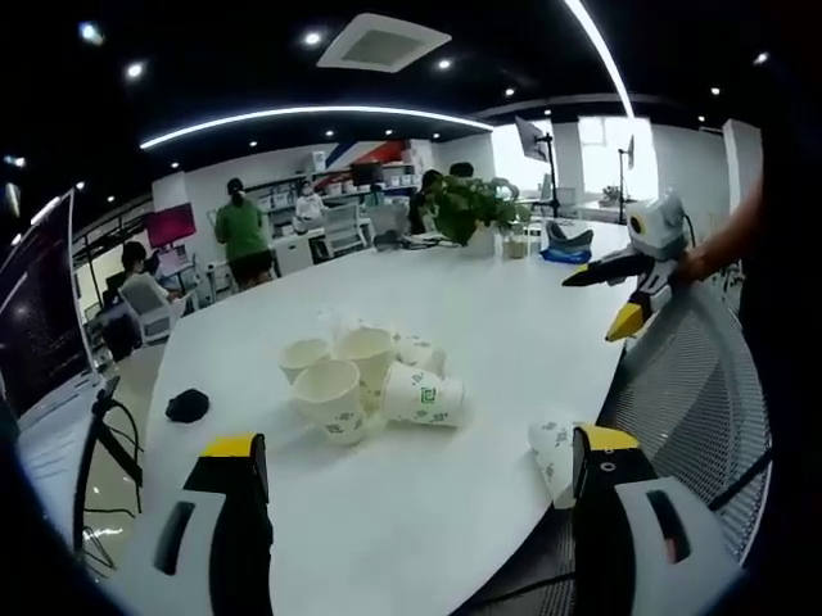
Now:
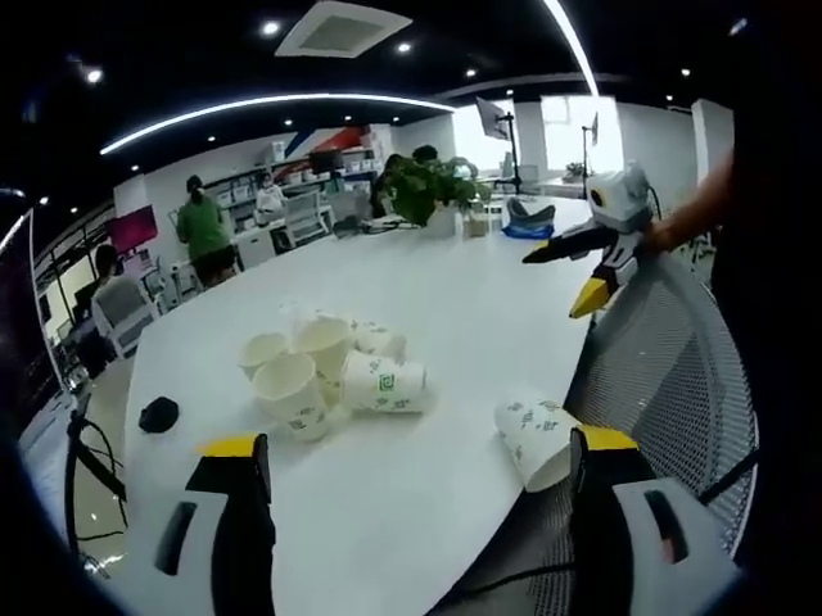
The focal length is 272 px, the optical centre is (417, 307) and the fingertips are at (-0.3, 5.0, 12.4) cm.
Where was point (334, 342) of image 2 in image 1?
[378, 352]
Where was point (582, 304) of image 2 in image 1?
[618, 328]
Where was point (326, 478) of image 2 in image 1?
[359, 482]
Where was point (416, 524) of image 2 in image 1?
[444, 534]
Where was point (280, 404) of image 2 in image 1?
[320, 408]
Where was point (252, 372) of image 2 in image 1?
[294, 375]
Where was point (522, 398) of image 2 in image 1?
[557, 418]
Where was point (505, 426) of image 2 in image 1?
[538, 444]
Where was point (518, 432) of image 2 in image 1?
[552, 450]
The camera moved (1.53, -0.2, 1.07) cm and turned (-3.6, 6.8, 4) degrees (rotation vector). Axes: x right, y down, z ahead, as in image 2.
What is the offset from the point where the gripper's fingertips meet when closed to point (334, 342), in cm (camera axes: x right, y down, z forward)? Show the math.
Same point in image 1: (378, 352)
Lens distortion: too large to triangulate
Depth by eye ≈ 29.2 cm
Right of the camera ≈ -9.2 cm
Down from the camera ≈ 3.8 cm
From the fingertips = (right, down, depth) - fingertips = (-9.2, 3.8, 29.2) - (-0.3, 5.0, 12.4) = (-8.9, -1.2, 16.8) cm
Is that point where the fingertips would close? no
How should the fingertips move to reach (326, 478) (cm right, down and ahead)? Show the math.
Same point in image 1: (359, 482)
Lens distortion: too large to triangulate
Depth by eye ≈ 22.4 cm
Right of the camera ≈ -9.1 cm
Down from the camera ≈ 17.2 cm
From the fingertips = (right, down, depth) - fingertips = (-9.1, 17.2, 22.4) - (-0.3, 5.0, 12.4) = (-8.8, 12.2, 10.0) cm
Is that point where the fingertips would close? no
